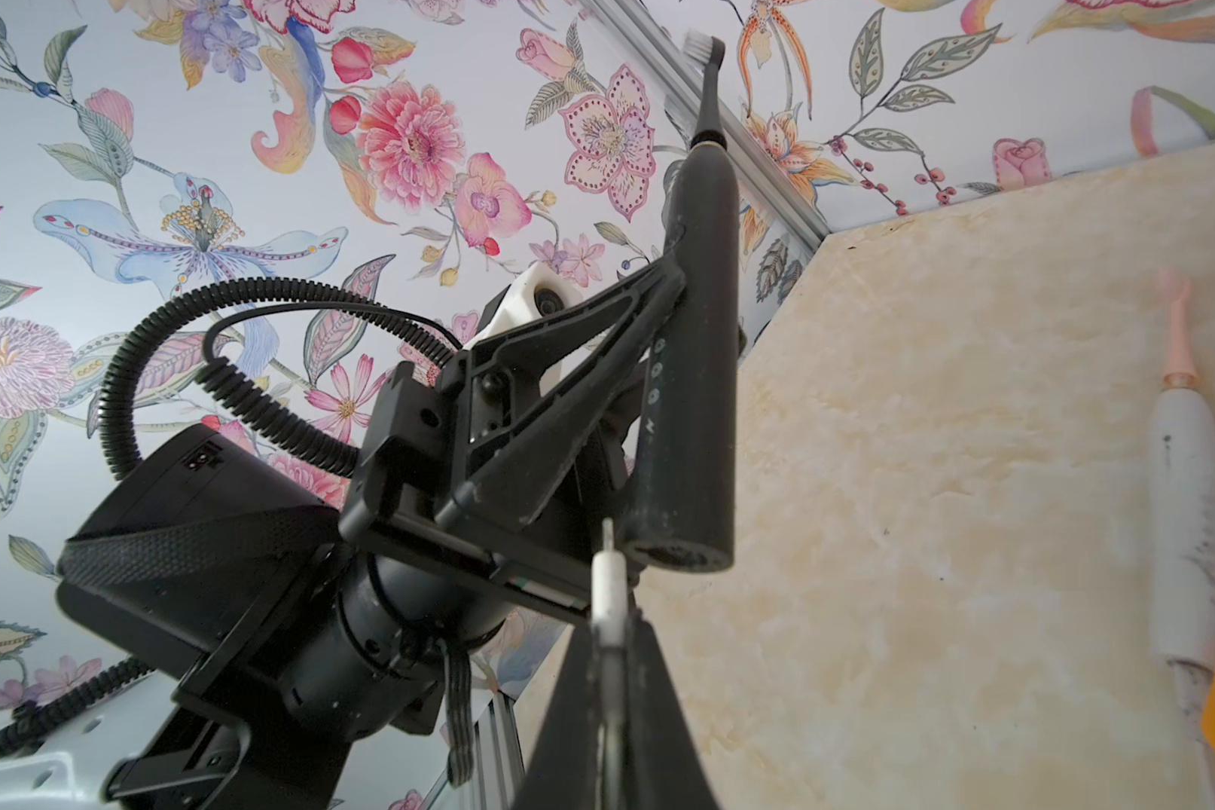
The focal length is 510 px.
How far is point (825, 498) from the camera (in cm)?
42.5
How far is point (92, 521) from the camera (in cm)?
13.3
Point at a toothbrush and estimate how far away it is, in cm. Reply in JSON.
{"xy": [1187, 505], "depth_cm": 23.2}
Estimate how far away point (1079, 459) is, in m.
0.29
